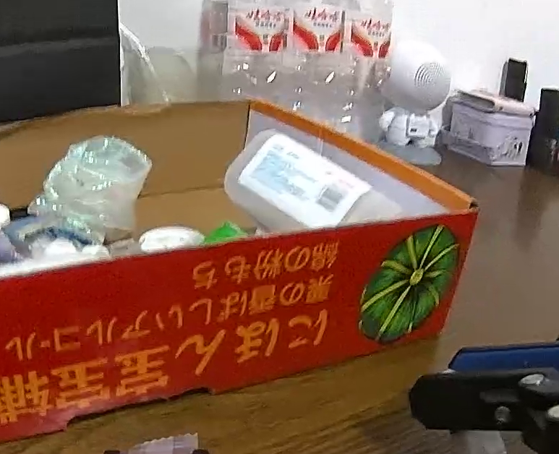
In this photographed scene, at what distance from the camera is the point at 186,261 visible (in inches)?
6.74

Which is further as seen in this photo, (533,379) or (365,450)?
(365,450)

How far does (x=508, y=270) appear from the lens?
1.191ft

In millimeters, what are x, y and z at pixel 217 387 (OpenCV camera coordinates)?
(-24, 63, 205)

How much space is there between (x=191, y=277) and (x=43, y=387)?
0.06 m

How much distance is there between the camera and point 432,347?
26.1cm

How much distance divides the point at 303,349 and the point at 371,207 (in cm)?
6.6

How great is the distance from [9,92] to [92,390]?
247 millimetres

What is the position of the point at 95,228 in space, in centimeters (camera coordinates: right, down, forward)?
(-10.5, -0.1, 29.9)

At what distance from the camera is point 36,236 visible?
23.9 centimetres

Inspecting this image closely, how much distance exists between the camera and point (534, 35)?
2.366ft

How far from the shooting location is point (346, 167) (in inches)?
13.05

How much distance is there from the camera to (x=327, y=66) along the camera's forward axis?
518 mm

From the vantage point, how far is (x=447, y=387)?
17.1 centimetres

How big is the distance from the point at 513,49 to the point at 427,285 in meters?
0.62

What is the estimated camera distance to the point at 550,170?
66.7cm

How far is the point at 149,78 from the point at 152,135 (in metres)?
0.11

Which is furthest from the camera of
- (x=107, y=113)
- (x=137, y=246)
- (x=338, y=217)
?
(x=107, y=113)

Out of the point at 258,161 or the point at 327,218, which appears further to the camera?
the point at 258,161

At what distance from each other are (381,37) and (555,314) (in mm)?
332

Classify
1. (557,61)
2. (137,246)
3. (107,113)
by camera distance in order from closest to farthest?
(137,246) < (107,113) < (557,61)

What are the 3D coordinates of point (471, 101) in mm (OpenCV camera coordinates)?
(248, -165, 648)
